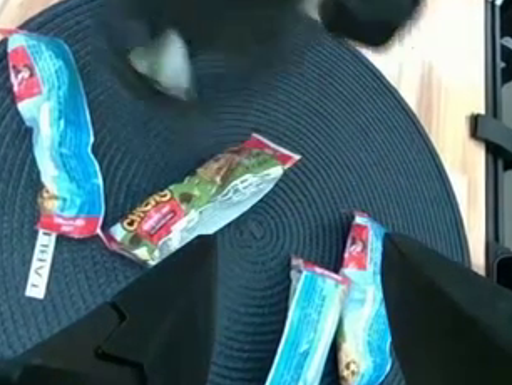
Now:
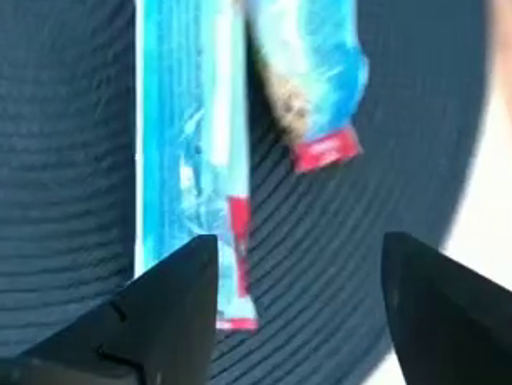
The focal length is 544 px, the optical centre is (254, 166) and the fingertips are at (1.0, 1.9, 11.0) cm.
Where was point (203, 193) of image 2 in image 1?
out of view
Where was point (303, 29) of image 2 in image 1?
[366, 331]
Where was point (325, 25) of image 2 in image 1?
[376, 334]
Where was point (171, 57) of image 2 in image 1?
[304, 319]
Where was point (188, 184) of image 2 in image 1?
[292, 382]
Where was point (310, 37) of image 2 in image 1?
[368, 337]
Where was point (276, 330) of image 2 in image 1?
out of view
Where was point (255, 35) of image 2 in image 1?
[342, 323]
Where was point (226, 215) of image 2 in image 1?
out of view
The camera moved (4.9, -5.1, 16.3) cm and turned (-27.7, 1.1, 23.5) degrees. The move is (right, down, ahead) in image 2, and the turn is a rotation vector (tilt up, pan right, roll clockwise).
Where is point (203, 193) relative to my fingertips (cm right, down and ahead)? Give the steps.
Match in image 1: out of view, so can't triangulate
Depth by eye ≈ 16.3 cm
Right of the camera = (x - centre x) · depth / focal length = (203 - 254) · 16.3 / 544 = -1.5 cm
Down from the camera = (y - centre y) · depth / focal length = (193 - 166) · 16.3 / 544 = 0.8 cm
From the fingertips = (right, down, depth) - fingertips = (-1.5, 0.8, 16.3) - (1.0, 1.9, 11.0) = (-2.5, -1.1, 5.3) cm
Between the fingers? no
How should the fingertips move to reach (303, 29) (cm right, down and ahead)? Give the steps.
Match in image 1: (366, 331)
Lens distortion: small
Corrected for the turn = (366, 331) rotated by (27.7, -1.1, -23.5) degrees = (357, 13)
Parallax in x = 357 - 303 = 54 px
Pixels from centre = 357 - 254 = 103 px
Depth = (focal length · move right - pixels from centre · move ahead) / parallax = (544 · 4.9 - 103 · 16.3) / 54 = (2665.6 - 1678.9) / 54 = 986.7 / 54 = 18.3 cm
Right of the camera = (x - centre x) · depth / focal length = (303 - 254) · 18.3 / 544 = 1.6 cm
Down from the camera = (y - centre y) · depth / focal length = (29 - 166) · 18.3 / 544 = -4.6 cm
From the fingertips = (right, down, depth) - fingertips = (1.6, -4.6, 18.3) - (1.0, 1.9, 11.0) = (0.6, -6.5, 7.3) cm
Between the fingers? no
